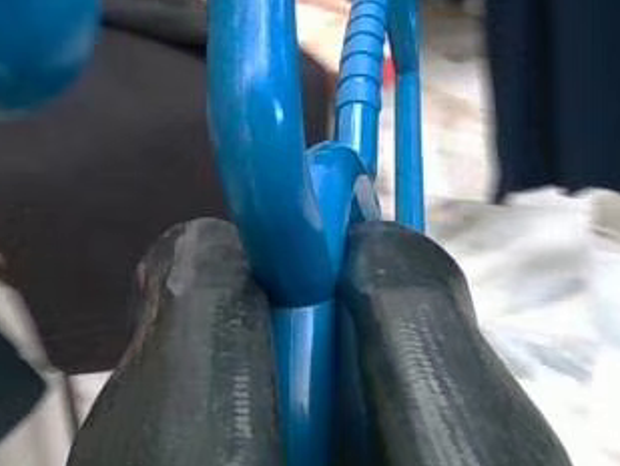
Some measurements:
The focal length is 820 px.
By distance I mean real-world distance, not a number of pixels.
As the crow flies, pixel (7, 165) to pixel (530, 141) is 93.5 cm.
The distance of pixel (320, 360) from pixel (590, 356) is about 119.4 cm.
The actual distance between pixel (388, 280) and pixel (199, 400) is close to 2.2 cm.
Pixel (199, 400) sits 6.1 cm from the camera.
